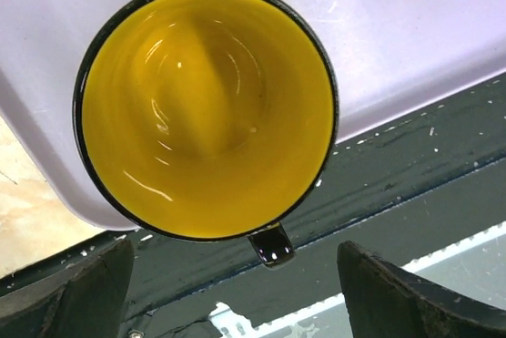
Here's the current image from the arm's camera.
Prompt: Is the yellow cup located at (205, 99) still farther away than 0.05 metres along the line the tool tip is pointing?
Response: yes

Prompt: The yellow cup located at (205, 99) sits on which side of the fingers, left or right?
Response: left

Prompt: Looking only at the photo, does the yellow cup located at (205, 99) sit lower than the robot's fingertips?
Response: no

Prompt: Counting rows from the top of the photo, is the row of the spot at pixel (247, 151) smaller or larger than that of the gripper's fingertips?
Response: smaller

